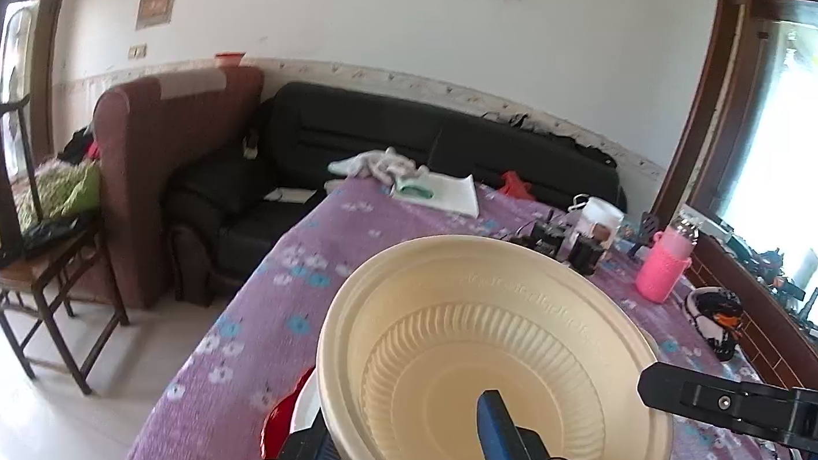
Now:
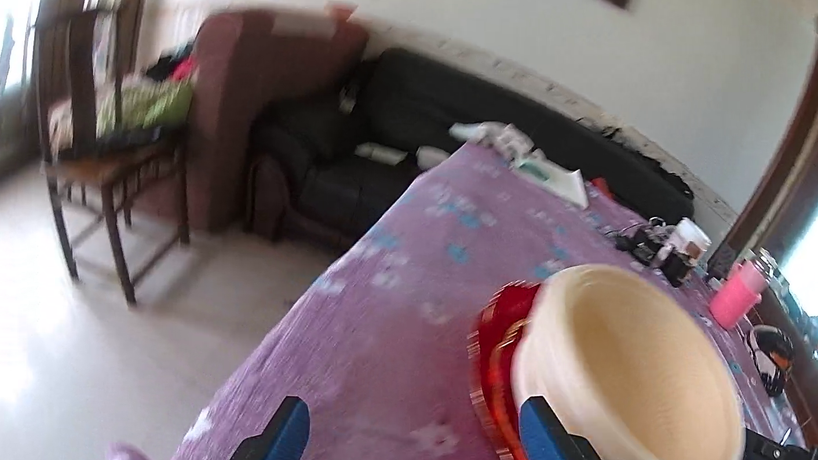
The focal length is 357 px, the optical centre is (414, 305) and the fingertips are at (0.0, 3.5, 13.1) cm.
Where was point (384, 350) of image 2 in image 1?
[214, 449]
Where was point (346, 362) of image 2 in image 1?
out of view
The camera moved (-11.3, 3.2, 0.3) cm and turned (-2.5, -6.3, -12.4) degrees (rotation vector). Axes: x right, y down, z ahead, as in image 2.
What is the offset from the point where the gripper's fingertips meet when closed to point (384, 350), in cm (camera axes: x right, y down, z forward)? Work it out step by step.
Same point in image 1: (214, 449)
Lens distortion: too large to triangulate
Depth by eye ≈ 21.8 cm
Right of the camera = (x - centre x) * depth / focal length = (384 - 414) * 21.8 / 357 = -1.8 cm
Down from the camera = (y - centre y) * depth / focal length = (350 - 305) * 21.8 / 357 = 2.7 cm
Offset = (right, down, depth) - fingertips = (-1.8, 2.7, 21.8) - (0.0, 3.5, 13.1) = (-1.8, -0.8, 8.7) cm
Would closing now pinch that exact spot? no
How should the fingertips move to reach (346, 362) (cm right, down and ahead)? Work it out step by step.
Same point in image 1: out of view, so can't triangulate
Depth by eye ≈ 20.1 cm
Right of the camera = (x - centre x) * depth / focal length = (346 - 414) * 20.1 / 357 = -3.8 cm
Down from the camera = (y - centre y) * depth / focal length = (362 - 305) * 20.1 / 357 = 3.2 cm
Offset = (right, down, depth) - fingertips = (-3.8, 3.2, 20.1) - (0.0, 3.5, 13.1) = (-3.8, -0.3, 7.0) cm
Would closing now pinch that exact spot? no
